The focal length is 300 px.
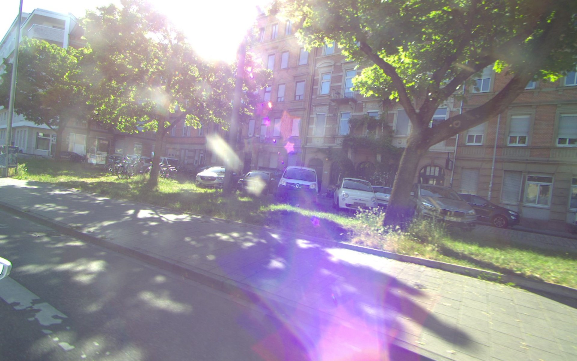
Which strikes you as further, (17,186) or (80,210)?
(17,186)

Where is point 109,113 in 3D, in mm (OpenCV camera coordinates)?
(-10220, -4104, 16822)

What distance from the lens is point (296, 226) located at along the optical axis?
7.71 meters

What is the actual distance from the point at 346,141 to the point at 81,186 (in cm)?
1852

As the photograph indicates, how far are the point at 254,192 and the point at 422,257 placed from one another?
10115mm

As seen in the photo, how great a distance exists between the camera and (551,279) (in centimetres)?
491

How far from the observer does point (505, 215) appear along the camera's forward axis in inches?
620

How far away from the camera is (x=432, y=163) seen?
21.7 metres

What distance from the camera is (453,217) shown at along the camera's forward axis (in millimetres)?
9179

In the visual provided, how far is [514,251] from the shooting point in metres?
6.77

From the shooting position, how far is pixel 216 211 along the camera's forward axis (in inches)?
350

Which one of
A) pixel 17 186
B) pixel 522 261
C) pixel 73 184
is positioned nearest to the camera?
pixel 522 261

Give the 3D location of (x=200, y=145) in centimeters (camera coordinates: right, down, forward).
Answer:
(-1192, -556, 3976)

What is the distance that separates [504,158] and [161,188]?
2049cm

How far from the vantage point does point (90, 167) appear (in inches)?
855

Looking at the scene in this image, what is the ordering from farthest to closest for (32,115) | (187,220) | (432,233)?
(32,115), (187,220), (432,233)

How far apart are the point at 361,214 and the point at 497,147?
14.6 metres

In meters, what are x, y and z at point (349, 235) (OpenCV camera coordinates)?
(1.31, 0.99, 6.52)

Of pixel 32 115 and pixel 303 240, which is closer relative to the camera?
pixel 303 240

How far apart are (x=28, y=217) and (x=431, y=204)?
10921 mm

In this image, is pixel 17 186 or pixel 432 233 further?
pixel 17 186

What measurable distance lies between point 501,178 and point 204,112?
732 inches

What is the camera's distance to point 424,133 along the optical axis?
283 inches
